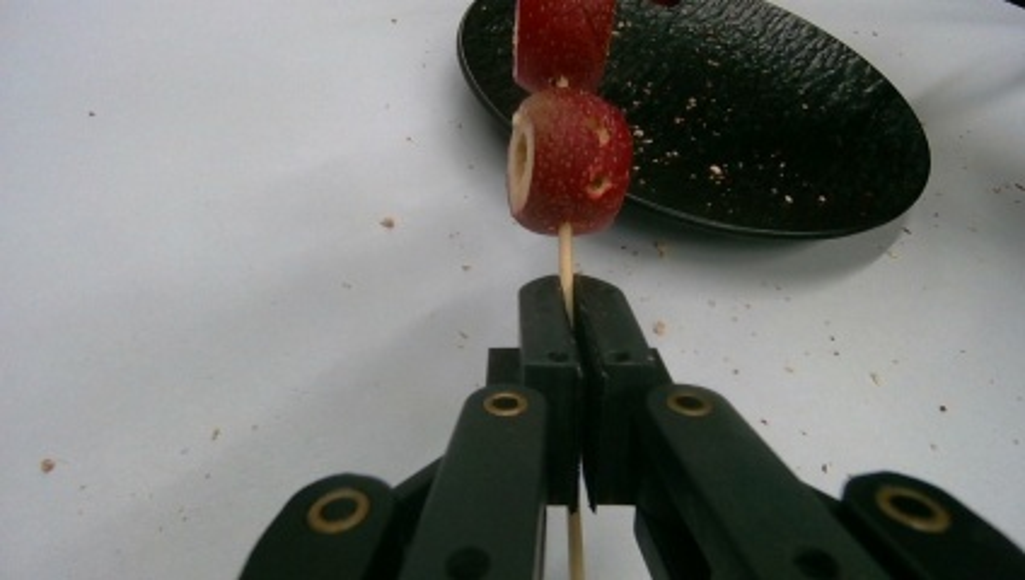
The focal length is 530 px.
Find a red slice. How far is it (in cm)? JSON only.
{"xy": [571, 146], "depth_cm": 8.4}
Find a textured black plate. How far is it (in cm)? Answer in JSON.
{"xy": [782, 148], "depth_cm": 22.7}
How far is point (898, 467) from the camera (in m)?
0.150
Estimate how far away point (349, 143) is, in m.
0.204
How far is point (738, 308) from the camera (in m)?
0.180
